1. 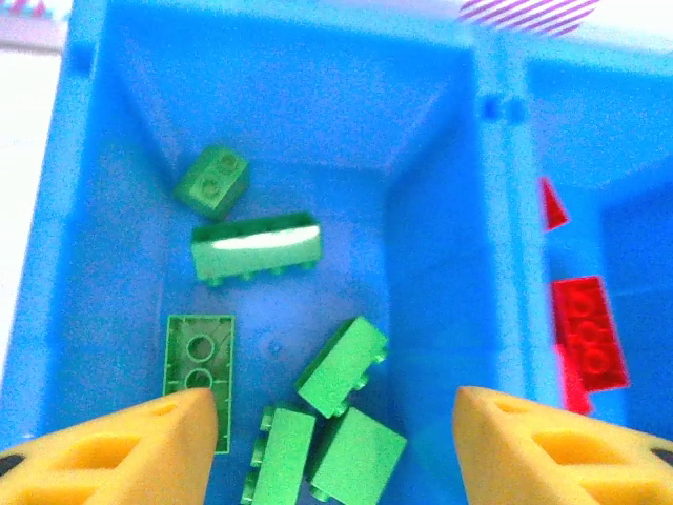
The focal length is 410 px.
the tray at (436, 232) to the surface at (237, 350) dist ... 12 cm
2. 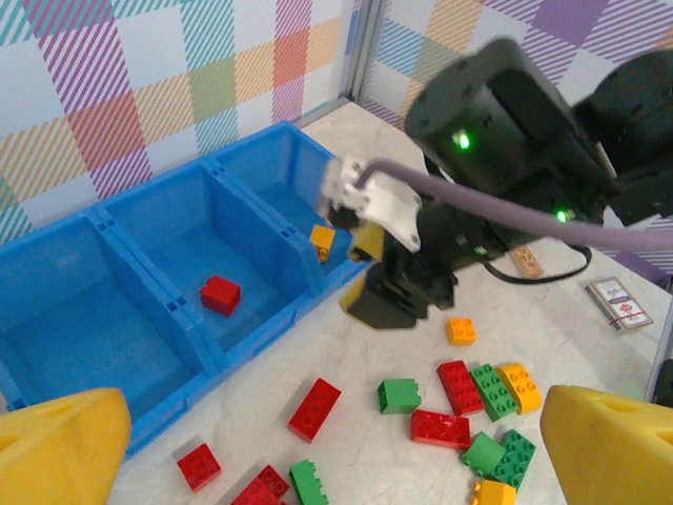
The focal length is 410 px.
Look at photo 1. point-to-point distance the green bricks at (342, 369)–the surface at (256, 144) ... 13 cm
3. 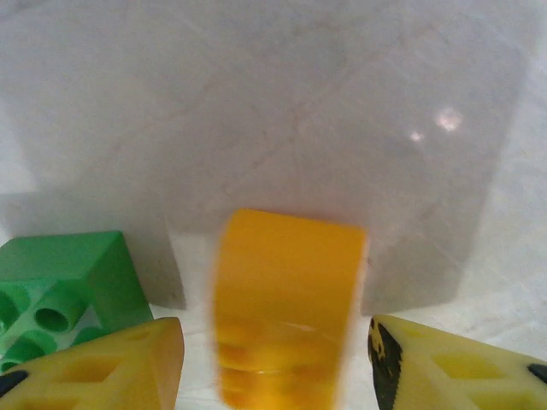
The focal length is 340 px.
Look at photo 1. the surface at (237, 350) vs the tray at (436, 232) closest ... the tray at (436, 232)
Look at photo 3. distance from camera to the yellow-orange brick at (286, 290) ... 7 cm
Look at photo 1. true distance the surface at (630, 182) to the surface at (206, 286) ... 26 cm
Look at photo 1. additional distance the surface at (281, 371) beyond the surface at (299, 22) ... 8 cm
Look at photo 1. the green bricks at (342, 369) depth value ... 20 cm
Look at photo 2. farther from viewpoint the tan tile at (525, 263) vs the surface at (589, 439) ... the tan tile at (525, 263)
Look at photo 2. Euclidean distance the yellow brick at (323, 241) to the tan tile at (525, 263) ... 33 cm
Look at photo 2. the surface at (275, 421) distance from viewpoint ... 47 cm
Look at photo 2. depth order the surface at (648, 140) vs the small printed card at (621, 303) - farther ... the small printed card at (621, 303)
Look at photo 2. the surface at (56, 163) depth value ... 51 cm
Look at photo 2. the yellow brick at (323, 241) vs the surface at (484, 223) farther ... the yellow brick at (323, 241)
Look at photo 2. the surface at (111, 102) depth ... 52 cm
